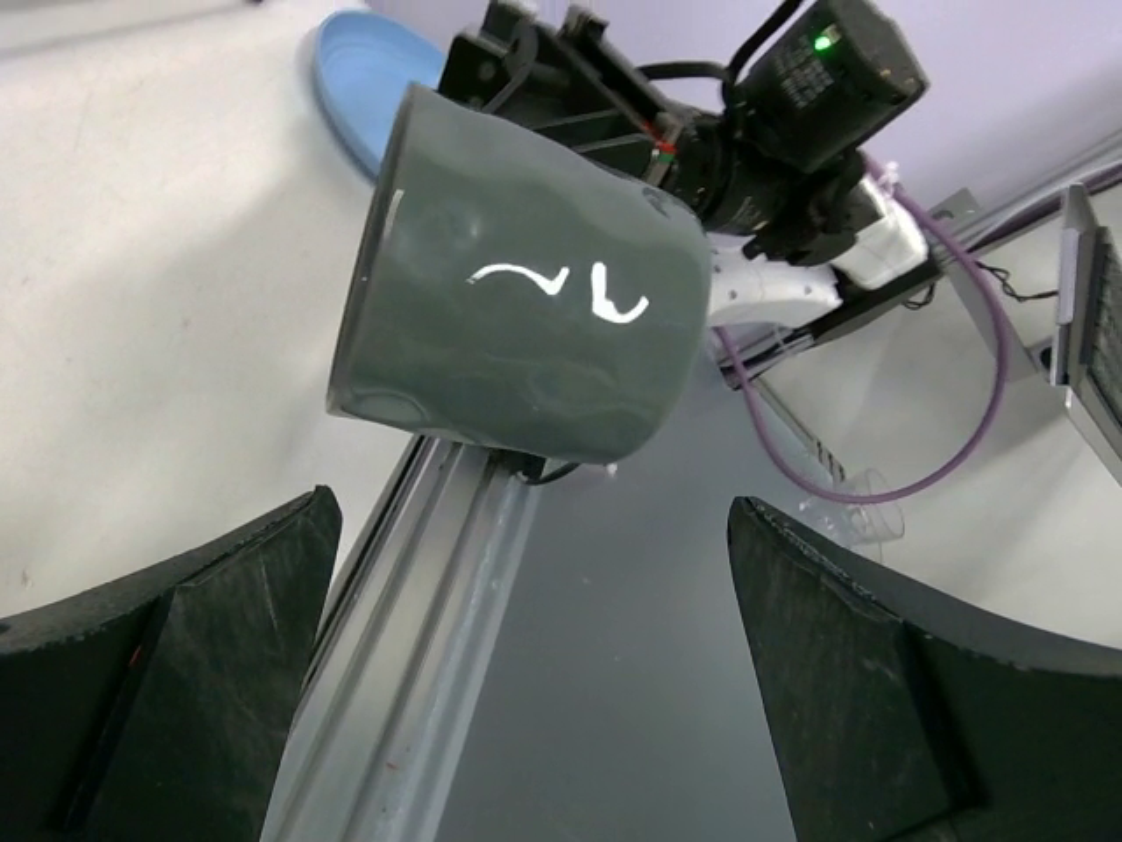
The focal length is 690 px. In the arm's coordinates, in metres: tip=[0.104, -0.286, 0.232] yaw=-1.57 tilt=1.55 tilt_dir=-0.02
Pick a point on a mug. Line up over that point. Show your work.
Mug: pixel (525, 290)
Where the gripper would land: (168, 707)
Error right in the picture ~ -0.018 m (measured parallel to the ground, though from here the point appears right of the landing spot)
Error up in the picture ~ 0.042 m
Picture right, in the arm's axes = (cos(yaw), sin(yaw)) = (cos(-1.57), sin(-1.57)) = (0.001, -1.000)
Picture up, in the arm's axes = (-sin(yaw), cos(yaw)) = (1.000, 0.001)
Move = error right * picture right + error up * picture up = -0.018 * (0.001, -1.000) + 0.042 * (1.000, 0.001) = (0.042, 0.018) m
Target = tip + move = (0.104, -0.286) + (0.042, 0.018) = (0.146, -0.268) m
Distance to move = sqrt(0.042**2 + 0.018**2) = 0.046 m
Lined up before moving (within 0.02 m)? 0.046 >= 0.02, so no
